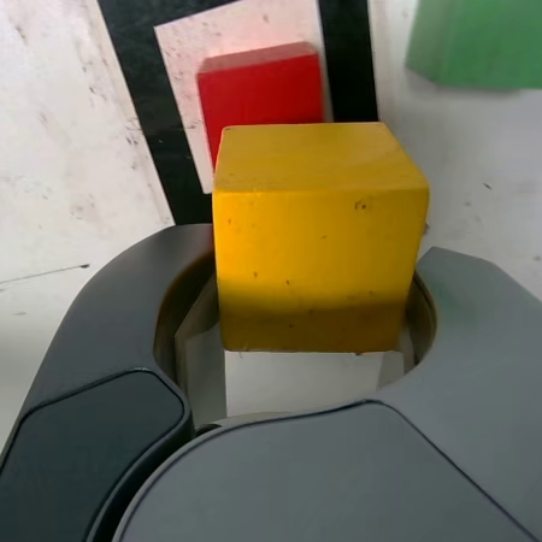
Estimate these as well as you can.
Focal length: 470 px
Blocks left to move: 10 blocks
Who's closer to the camera, the yellow cube at pixel [319, 235] or the green cube at pixel [495, 41]? Answer in a sentence.
Of the two, the yellow cube at pixel [319, 235] and the green cube at pixel [495, 41], the one nearest the camera is the yellow cube.
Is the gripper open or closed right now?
It is partly open, with its fingers on either side of a block.
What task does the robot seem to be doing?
Picking and placing coloured blocks
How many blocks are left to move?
10 blocks
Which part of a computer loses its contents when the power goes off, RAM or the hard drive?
RAM
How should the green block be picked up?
Grip it squarely on two opposite sides and lift it straight up.
